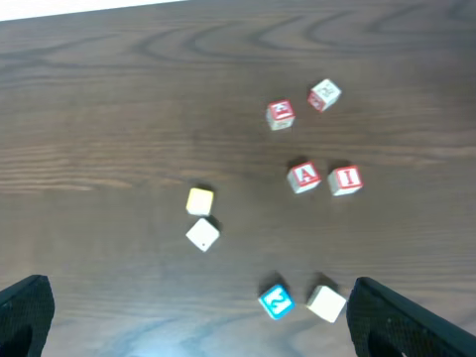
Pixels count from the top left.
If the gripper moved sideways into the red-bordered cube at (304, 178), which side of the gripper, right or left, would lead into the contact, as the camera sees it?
right
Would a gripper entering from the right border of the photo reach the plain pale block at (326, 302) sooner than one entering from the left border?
yes
